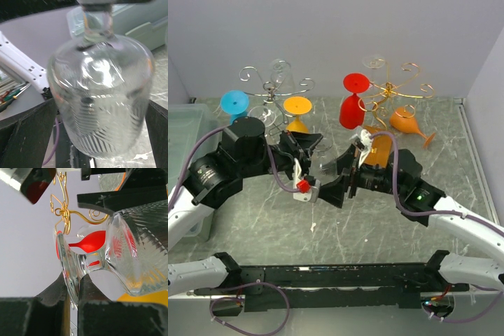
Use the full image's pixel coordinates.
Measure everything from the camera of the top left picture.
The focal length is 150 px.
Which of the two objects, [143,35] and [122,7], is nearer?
[122,7]

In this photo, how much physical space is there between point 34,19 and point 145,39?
0.43 meters

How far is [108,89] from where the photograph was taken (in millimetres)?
79

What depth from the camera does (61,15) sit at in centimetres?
62.8

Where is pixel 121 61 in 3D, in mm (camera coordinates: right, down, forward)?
(21, -13, 83)

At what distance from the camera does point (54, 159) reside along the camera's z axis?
1.574 feet

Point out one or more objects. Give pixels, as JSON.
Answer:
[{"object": "wine glass", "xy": [101, 91]}]

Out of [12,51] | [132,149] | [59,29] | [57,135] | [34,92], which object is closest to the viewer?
[132,149]

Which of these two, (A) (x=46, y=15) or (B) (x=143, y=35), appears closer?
(B) (x=143, y=35)

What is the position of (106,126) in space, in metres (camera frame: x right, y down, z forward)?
(0.014, 0.026, 0.093)

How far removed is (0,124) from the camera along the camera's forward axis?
0.09m

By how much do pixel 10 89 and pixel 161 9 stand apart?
2.540ft

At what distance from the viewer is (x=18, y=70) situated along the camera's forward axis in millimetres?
425

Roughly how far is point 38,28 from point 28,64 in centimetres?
28.6

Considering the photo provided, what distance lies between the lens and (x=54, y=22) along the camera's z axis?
64.5 centimetres

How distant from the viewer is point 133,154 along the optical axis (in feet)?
1.24

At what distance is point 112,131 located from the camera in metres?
0.10
